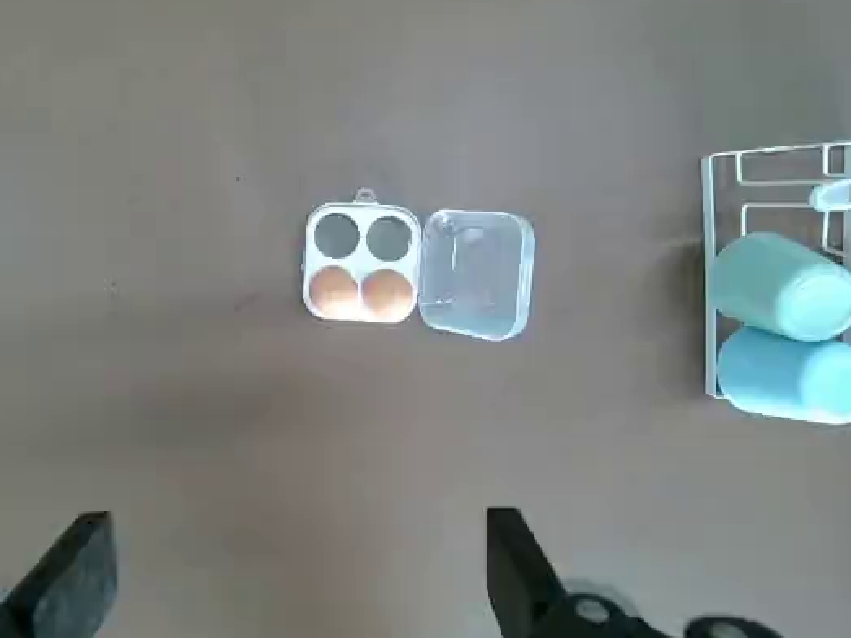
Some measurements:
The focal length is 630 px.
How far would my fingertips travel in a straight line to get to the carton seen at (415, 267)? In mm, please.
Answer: 414 mm
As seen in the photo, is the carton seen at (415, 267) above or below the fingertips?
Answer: above
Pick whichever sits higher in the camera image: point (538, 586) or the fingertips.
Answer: the fingertips
